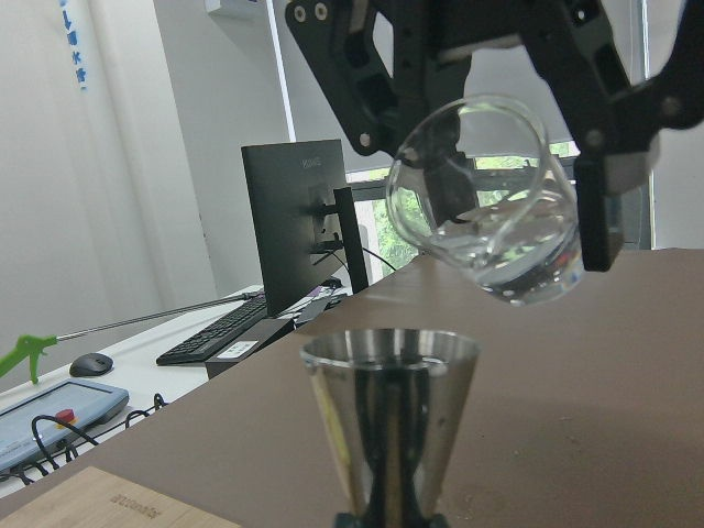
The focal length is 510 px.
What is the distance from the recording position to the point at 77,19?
7.452ft

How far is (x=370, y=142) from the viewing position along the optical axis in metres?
0.19

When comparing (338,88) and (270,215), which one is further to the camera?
(270,215)

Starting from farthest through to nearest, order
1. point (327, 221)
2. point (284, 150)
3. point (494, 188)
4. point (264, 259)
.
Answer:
point (327, 221) → point (284, 150) → point (264, 259) → point (494, 188)

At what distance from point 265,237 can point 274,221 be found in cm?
4.5

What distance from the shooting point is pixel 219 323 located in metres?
1.35

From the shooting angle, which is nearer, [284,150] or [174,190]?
[284,150]

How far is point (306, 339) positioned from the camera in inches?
35.56

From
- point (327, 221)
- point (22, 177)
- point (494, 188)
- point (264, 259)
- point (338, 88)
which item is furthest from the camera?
point (22, 177)

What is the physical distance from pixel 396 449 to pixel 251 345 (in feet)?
3.08

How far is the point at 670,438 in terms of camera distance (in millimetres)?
481

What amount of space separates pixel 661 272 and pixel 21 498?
1048 mm

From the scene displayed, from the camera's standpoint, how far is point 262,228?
3.032 ft

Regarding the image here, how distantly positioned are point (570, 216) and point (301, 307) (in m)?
1.19

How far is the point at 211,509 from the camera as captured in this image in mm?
485

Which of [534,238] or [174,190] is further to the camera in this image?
[174,190]

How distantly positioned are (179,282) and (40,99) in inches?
43.83

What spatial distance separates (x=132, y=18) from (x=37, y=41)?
1.911ft

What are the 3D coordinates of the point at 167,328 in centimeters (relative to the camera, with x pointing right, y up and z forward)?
(-53.2, -17.7, 147.2)

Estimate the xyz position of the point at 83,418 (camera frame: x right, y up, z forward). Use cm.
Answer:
(-47.1, -26.5, 89.2)

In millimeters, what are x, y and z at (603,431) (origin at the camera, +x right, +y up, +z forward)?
(249, -164, 508)

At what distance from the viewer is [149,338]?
4.605 ft

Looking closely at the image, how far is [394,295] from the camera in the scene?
108.5 centimetres
